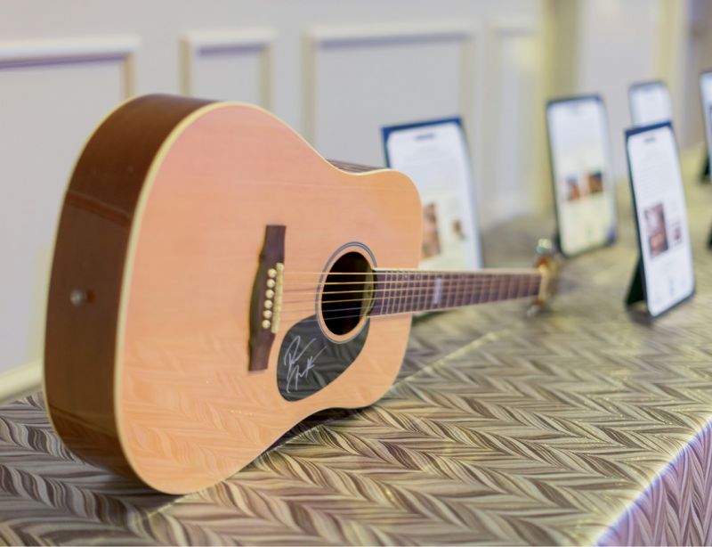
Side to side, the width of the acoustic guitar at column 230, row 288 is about 0.5 metres.
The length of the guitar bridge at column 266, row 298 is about 0.2 metres.
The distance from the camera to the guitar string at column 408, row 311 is 2.1 metres.
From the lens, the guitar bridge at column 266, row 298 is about 1.8 metres away.
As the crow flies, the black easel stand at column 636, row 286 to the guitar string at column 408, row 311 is 0.6 metres.
